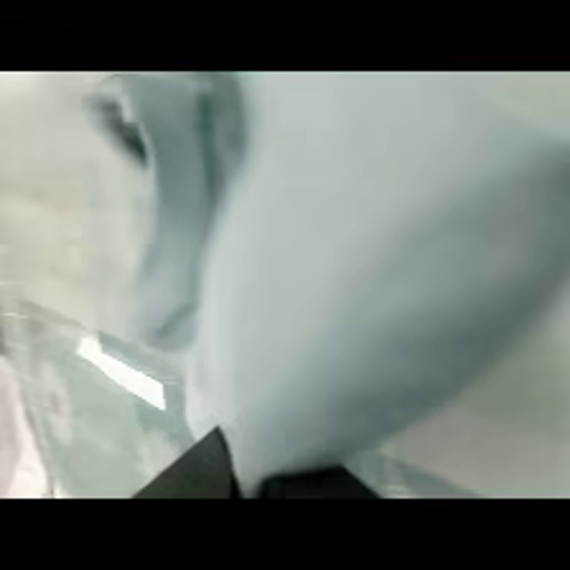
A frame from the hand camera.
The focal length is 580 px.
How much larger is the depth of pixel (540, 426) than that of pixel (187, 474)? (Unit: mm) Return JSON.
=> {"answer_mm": 100}
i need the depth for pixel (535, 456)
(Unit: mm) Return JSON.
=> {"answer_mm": 251}
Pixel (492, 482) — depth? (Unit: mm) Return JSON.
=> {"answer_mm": 270}
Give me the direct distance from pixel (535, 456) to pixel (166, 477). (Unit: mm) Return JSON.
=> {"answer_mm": 181}
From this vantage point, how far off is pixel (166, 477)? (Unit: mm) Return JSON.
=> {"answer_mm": 142}
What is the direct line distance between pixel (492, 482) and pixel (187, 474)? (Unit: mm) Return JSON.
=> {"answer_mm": 182}
